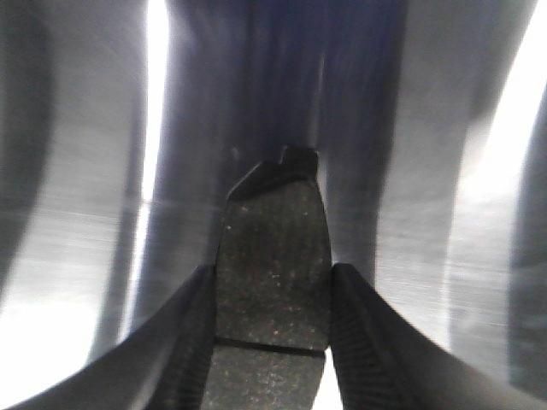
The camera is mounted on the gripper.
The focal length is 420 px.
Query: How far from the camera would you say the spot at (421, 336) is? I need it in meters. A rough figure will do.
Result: 0.08 m.
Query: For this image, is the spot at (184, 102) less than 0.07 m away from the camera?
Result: No.
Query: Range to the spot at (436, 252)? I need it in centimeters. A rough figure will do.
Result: 17 cm.
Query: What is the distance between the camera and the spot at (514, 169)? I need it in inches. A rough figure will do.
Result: 6 in.
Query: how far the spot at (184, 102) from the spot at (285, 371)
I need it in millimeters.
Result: 96 mm.
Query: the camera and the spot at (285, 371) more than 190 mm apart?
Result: No.
